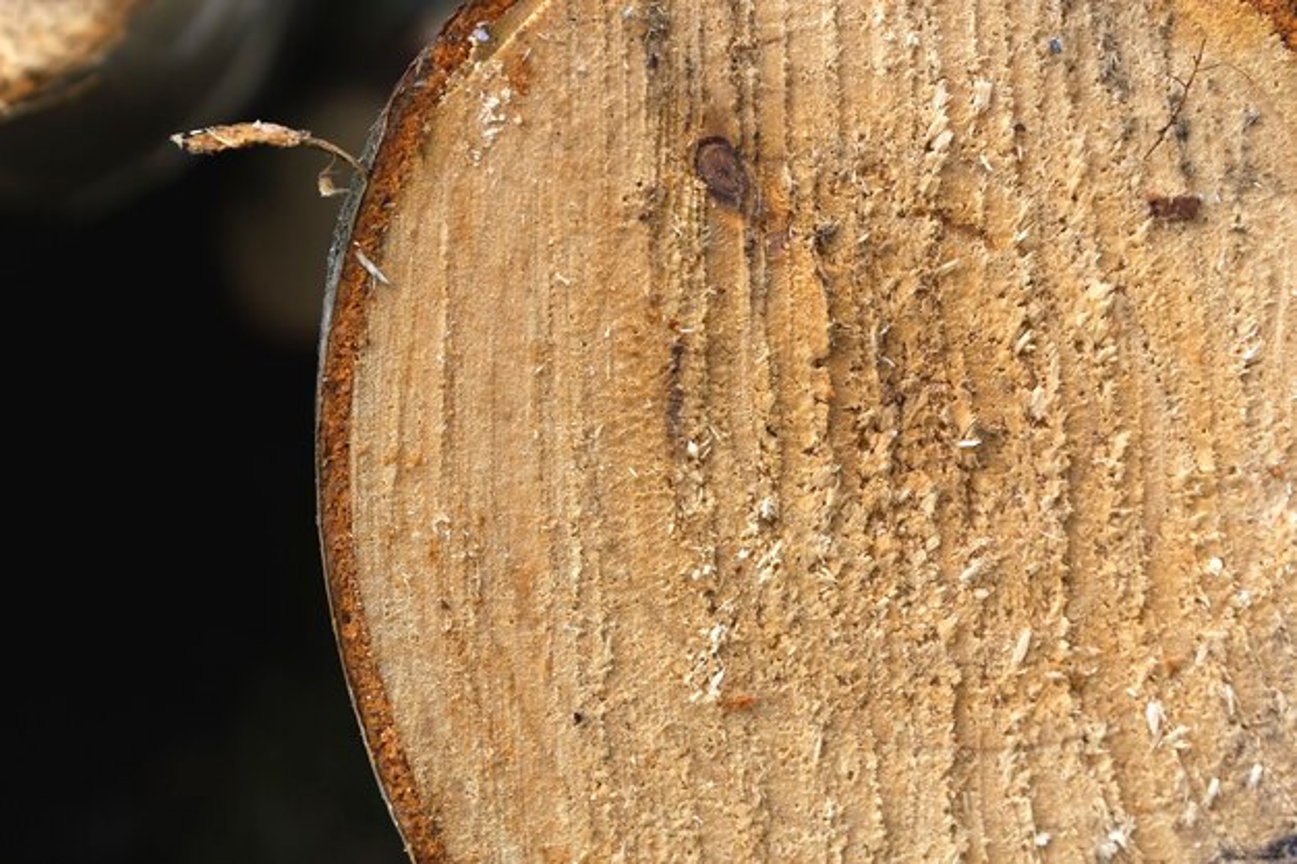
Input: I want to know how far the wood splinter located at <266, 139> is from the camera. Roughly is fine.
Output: 14 in
